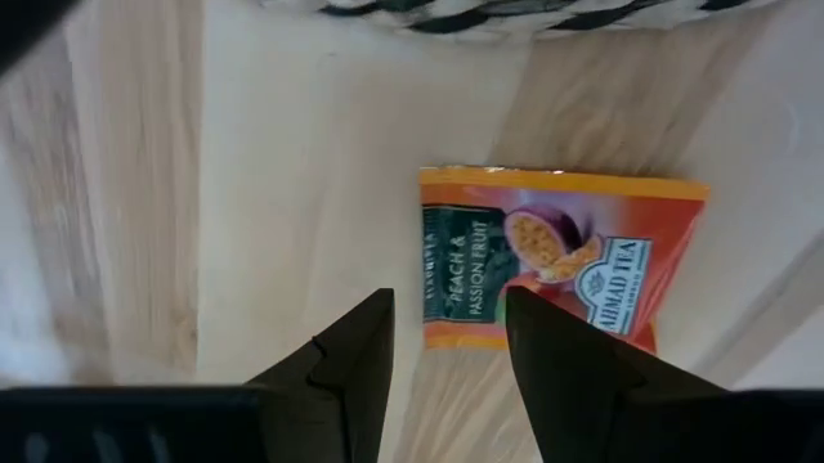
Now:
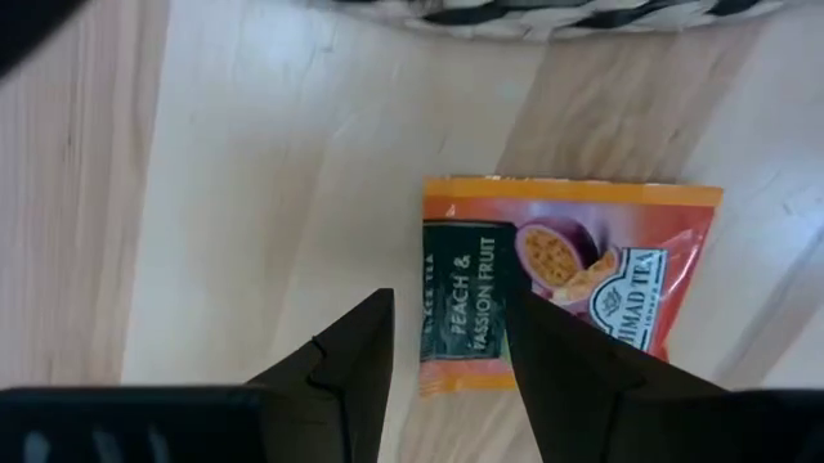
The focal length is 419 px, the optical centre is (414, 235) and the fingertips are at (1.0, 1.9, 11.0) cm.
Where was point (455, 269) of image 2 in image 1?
[451, 247]
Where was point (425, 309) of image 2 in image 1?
[426, 279]
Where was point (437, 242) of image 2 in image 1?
[434, 224]
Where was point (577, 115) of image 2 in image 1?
[566, 110]
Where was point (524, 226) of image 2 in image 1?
[512, 213]
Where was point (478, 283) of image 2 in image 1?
[472, 260]
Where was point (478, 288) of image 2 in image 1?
[472, 264]
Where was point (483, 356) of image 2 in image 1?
[480, 321]
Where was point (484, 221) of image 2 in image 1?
[476, 207]
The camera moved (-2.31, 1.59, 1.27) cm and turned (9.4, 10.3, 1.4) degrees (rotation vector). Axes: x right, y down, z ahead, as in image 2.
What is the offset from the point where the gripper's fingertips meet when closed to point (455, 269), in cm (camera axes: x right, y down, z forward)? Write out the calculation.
In image 1: (451, 247)
Lens distortion: small
Without the rotation = (451, 247) rotated by (-9.4, -10.3, -1.4) degrees = (376, 317)
Shift in x = 376 - 455 = -79 px
Pixels from centre = 376 - 414 = -38 px
Depth = (focal length * move right - pixels from centre * move ahead) / shift = (419 * (-2.31) - (-38) * 1.27) / (-79) = (-967.89 - (-48.26)) / (-79) = -919.63 / (-79) = 11.6 cm
Right of the camera = (x - centre x) * depth / focal length = (455 - 414) * 11.6 / 419 = 1.1 cm
Down from the camera = (y - centre y) * depth / focal length = (269 - 235) * 11.6 / 419 = 0.9 cm
From the fingertips = (right, down, depth) - fingertips = (1.1, 0.9, 11.6) - (1.0, 1.9, 11.0) = (0.1, -1.0, 0.6) cm
Would closing now pinch that exact spot? maybe
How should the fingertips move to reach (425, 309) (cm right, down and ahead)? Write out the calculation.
In image 1: (426, 279)
Lens distortion: small
Without the rotation = (426, 279) rotated by (-9.4, -10.3, -1.4) degrees = (351, 352)
Shift in x = 351 - 425 = -74 px
Pixels from centre = 351 - 414 = -63 px
Depth = (focal length * move right - pixels from centre * move ahead) / shift = (419 * (-2.31) - (-63) * 1.27) / (-74) = (-967.89 - (-80.01)) / (-74) = -887.88 / (-74) = 12.0 cm
Right of the camera = (x - centre x) * depth / focal length = (425 - 414) * 12.0 / 419 = 0.3 cm
Down from the camera = (y - centre y) * depth / focal length = (309 - 235) * 12.0 / 419 = 2.1 cm
From the fingertips = (right, down, depth) - fingertips = (0.3, 2.1, 12.0) - (1.0, 1.9, 11.0) = (-0.7, 0.2, 1.0) cm
Would closing now pinch that exact spot? maybe
